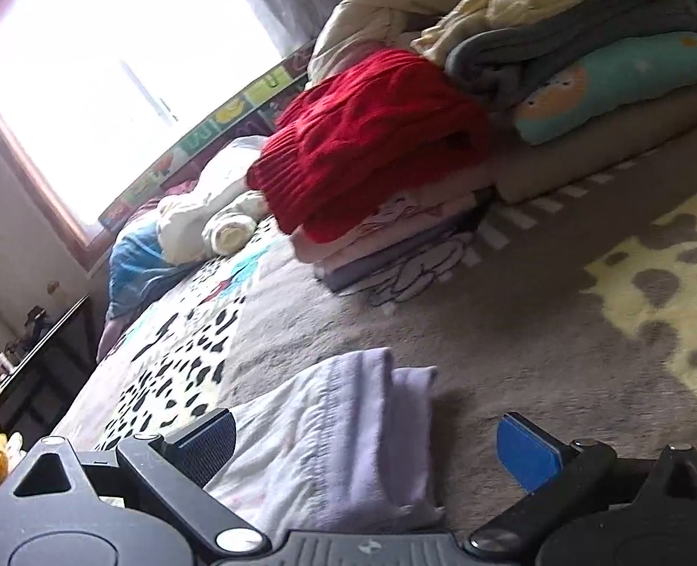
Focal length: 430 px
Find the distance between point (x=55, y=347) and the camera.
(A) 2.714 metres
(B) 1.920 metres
(B) 1.920 metres
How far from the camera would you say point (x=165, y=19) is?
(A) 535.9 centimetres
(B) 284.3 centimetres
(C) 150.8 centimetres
(C) 150.8 centimetres
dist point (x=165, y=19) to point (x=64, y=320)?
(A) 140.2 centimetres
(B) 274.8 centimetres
(A) 140.2 centimetres
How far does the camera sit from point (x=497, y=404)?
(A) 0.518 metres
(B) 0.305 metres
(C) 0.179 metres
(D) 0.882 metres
(C) 0.179 metres
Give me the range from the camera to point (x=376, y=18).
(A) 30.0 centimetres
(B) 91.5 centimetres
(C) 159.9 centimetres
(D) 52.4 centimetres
(D) 52.4 centimetres
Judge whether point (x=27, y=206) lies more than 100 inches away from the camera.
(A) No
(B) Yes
(A) No
